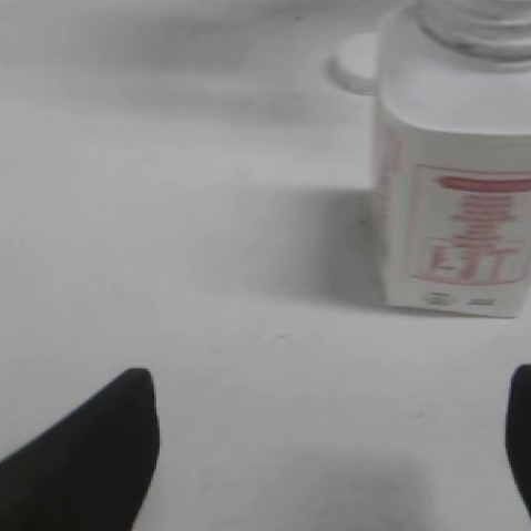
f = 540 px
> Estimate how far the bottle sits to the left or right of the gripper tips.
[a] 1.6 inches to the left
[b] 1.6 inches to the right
[b]
